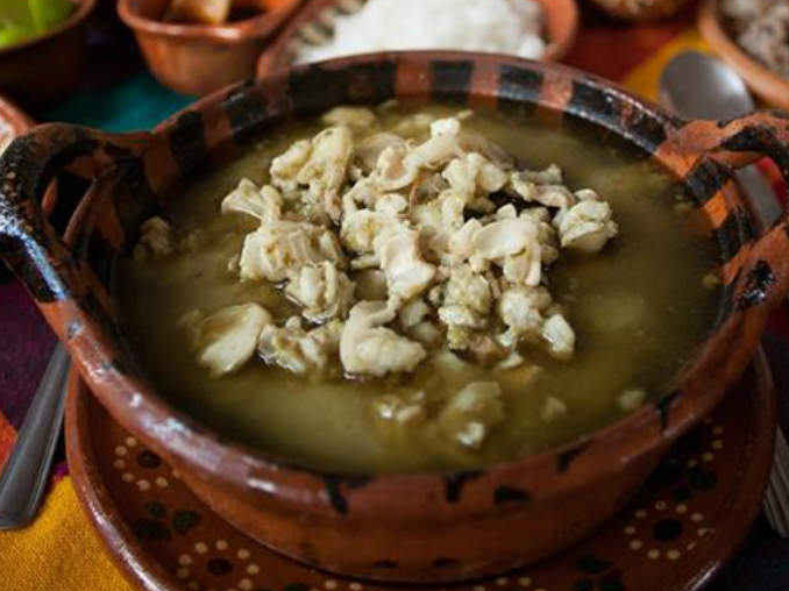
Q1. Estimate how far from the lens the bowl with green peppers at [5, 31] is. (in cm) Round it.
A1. 54

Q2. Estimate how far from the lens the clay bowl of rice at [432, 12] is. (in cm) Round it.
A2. 54

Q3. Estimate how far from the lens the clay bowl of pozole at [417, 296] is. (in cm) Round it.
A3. 37

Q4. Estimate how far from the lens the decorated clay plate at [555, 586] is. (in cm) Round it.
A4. 35

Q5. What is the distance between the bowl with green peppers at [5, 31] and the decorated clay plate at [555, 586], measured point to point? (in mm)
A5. 318

